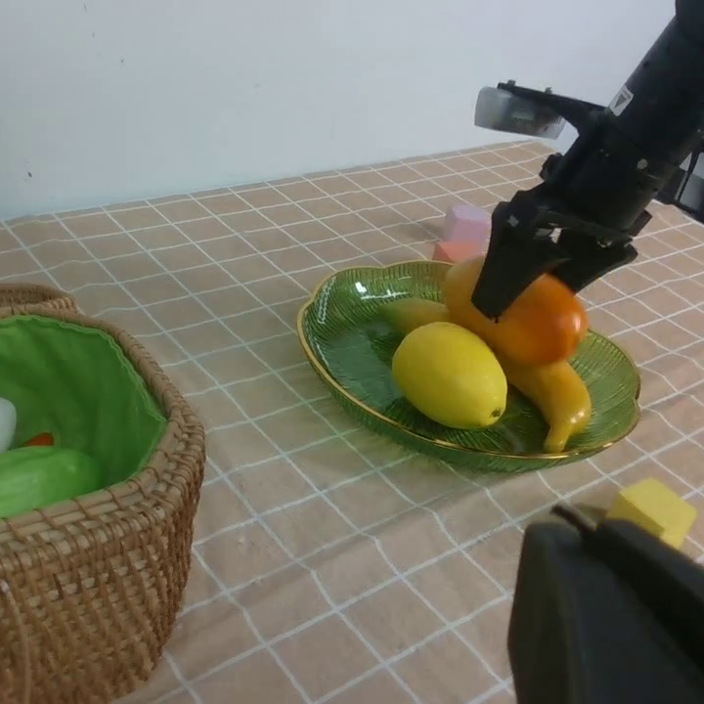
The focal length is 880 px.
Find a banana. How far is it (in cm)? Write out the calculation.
Position in the image: (550, 384)
Edges: (532, 402), (580, 377)
Apparent size = sqrt((580 - 532)^2 + (402 - 377)^2) = 54 px
Physical size ≈ 3.7 cm
Depth = focal length * physical size / apparent size = 880 * 3.7 / 54 = 60.3 cm
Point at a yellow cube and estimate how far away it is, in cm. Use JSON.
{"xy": [650, 505], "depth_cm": 53.9}
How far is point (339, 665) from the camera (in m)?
0.467
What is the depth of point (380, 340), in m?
0.733
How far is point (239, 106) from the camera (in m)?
0.923
